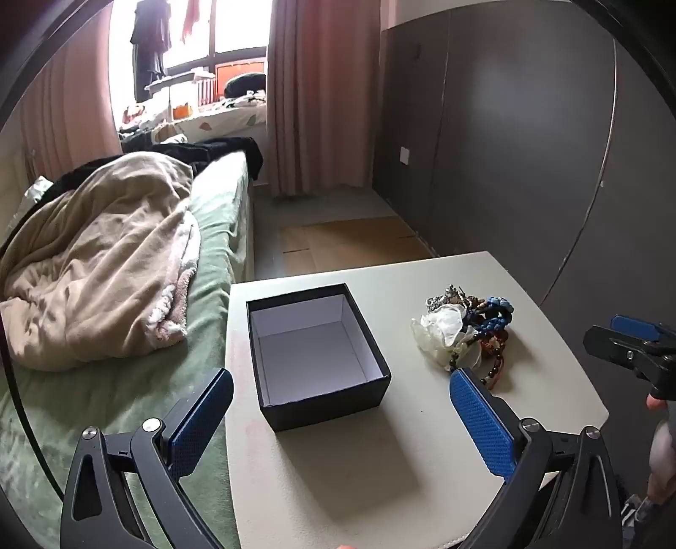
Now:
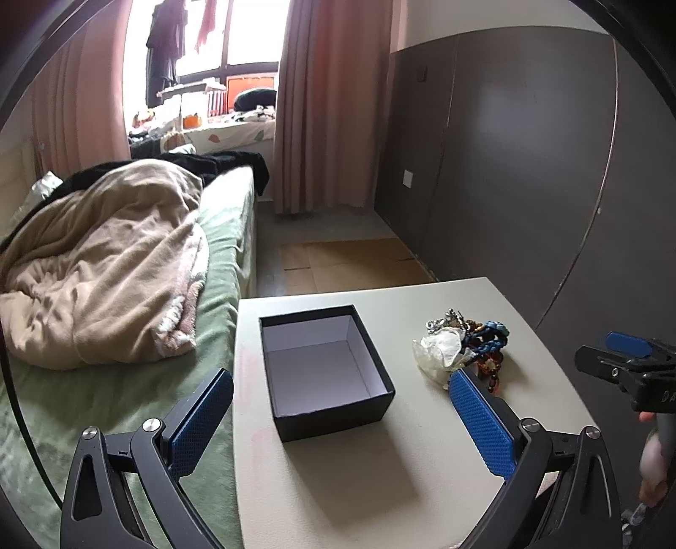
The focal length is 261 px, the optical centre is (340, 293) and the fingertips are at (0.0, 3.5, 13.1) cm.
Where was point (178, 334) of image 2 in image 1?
[168, 324]
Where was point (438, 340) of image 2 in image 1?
[438, 318]
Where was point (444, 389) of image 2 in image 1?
[446, 370]
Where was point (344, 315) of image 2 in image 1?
[336, 295]
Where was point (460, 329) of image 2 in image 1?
[461, 305]
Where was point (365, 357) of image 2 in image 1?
[360, 339]
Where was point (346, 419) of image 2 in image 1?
[341, 406]
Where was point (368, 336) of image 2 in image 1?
[361, 316]
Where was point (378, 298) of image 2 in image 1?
[374, 275]
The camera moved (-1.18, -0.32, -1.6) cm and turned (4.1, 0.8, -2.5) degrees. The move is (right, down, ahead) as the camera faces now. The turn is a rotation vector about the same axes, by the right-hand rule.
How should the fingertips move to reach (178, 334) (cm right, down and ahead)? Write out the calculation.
In image 1: (168, 324)
Lens distortion: too large to triangulate
Depth by eye: about 27.0 cm
Right of the camera: about -19.6 cm
Down from the camera: about 5.0 cm
Offset = (right, down, depth) - fingertips = (-19.6, 5.0, 27.0) - (0.0, 3.5, 13.1) = (-19.6, 1.5, 13.9) cm
Would the fingertips close on that exact spot? no
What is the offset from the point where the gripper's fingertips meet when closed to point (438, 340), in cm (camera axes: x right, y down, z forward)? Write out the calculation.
In image 1: (438, 318)
Lens distortion: small
With the camera's turn undone = (438, 318) rotated by (-4.1, -0.8, 2.5) degrees = (433, 341)
Shift in x = 433 - 438 = -5 px, too small to triangulate
Depth by eye: about 30.0 cm
Right of the camera: about 12.0 cm
Down from the camera: about 5.7 cm
Offset = (right, down, depth) - fingertips = (12.0, 5.7, 30.0) - (0.0, 3.5, 13.1) = (12.0, 2.2, 16.9) cm
Would the fingertips close on that exact spot? no
